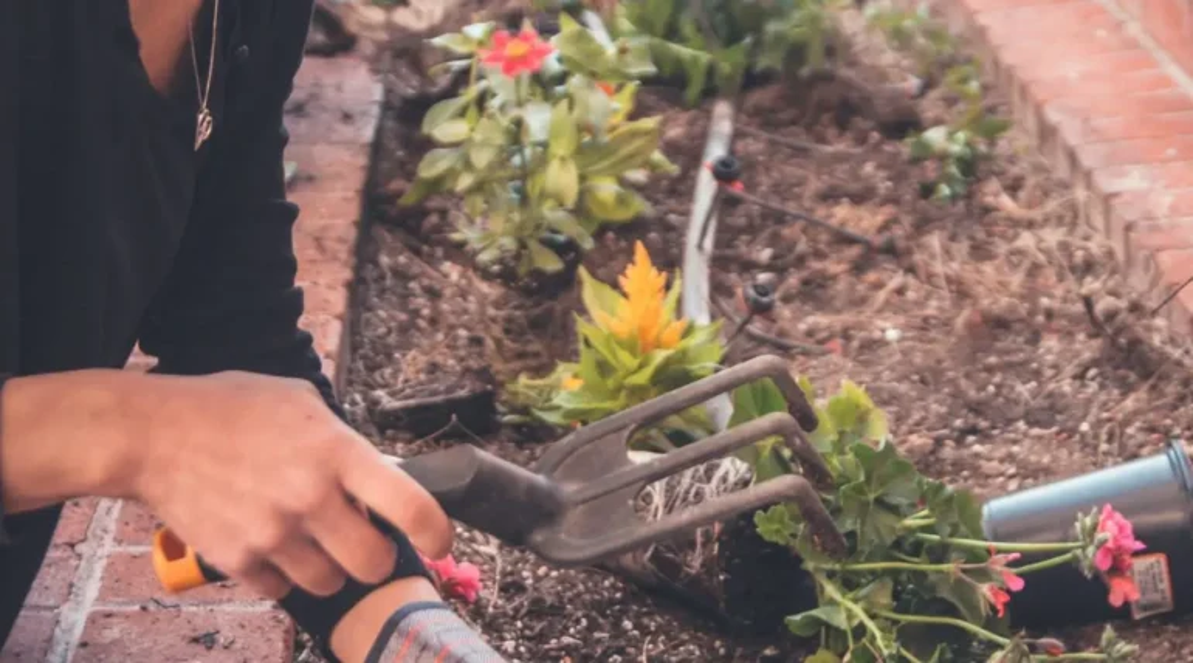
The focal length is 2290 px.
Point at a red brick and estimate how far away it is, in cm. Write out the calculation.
Position in the image: (147, 589)
Edge pixels: (103, 578), (264, 600)
Size in the image = sqrt((264 - 103)^2 + (600 - 578)^2) = 162 px
True size ≈ 8.3 cm
Distance = focal length * true size / size in the image = 2290 * 8.3 / 162 = 117.3 cm
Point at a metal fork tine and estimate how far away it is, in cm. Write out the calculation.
Position in the image: (694, 521)
Edge pixels: (536, 549), (821, 505)
Size in the image = sqrt((821 - 536)^2 + (549 - 505)^2) = 288 px
True size ≈ 12.4 cm
Distance = focal length * true size / size in the image = 2290 * 12.4 / 288 = 98.6 cm
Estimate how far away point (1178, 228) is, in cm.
158.0
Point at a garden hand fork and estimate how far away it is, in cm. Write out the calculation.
Position in the image: (600, 482)
Edge pixels: (154, 561), (814, 450)
Size in the image = sqrt((814 - 154)^2 + (561 - 450)^2) = 669 px
True size ≈ 28.0 cm
Distance = focal length * true size / size in the image = 2290 * 28.0 / 669 = 95.8 cm
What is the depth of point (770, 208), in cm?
165.3
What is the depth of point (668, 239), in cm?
161.0
